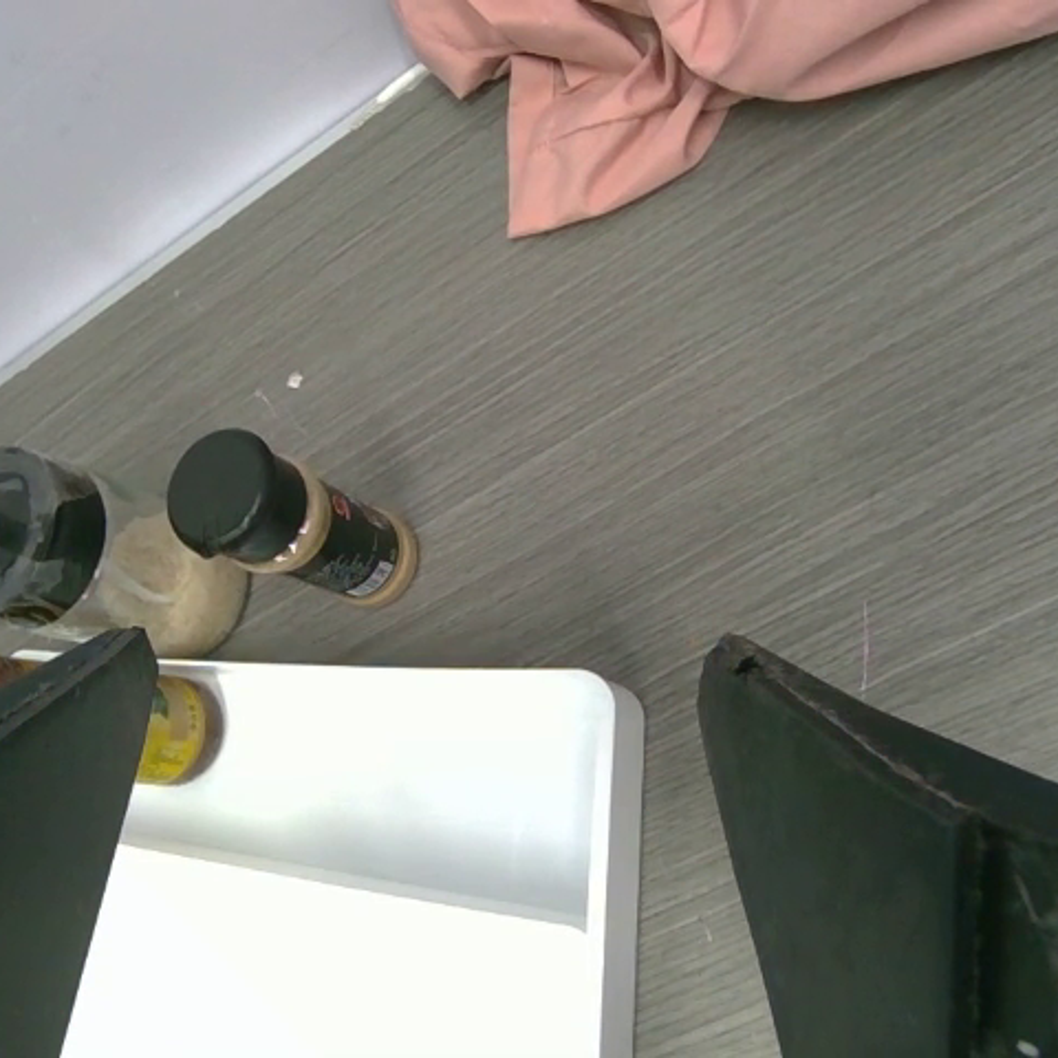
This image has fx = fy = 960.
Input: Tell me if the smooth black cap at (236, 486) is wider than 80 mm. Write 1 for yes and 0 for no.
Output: 0
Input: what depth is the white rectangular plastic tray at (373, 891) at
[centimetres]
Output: 33.3 cm
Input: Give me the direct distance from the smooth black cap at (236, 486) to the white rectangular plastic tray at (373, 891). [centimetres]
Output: 15.0 cm
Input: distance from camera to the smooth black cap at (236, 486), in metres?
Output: 0.293 m
